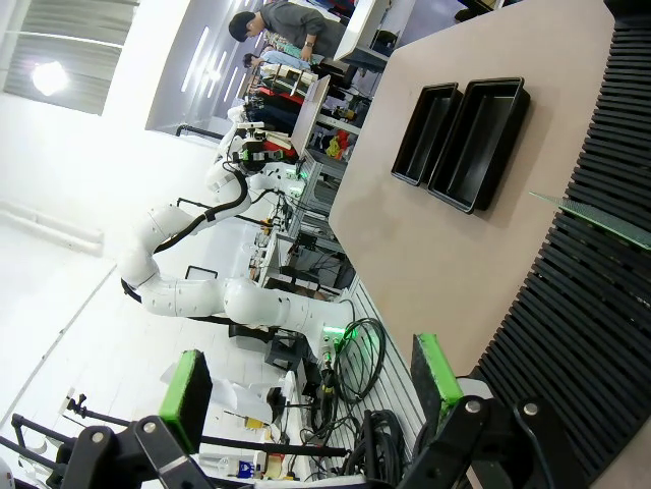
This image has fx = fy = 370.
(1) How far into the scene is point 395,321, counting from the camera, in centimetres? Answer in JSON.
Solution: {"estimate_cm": 58.7}
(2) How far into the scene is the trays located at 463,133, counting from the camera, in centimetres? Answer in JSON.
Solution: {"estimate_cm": 51.5}
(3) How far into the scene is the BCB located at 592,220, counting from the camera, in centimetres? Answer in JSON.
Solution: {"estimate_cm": 24.7}
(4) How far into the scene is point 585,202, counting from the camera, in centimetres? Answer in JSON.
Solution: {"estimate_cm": 26.9}
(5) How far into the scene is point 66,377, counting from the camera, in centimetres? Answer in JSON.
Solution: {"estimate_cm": 248.5}
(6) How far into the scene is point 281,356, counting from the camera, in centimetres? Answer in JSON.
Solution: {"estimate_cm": 373.8}
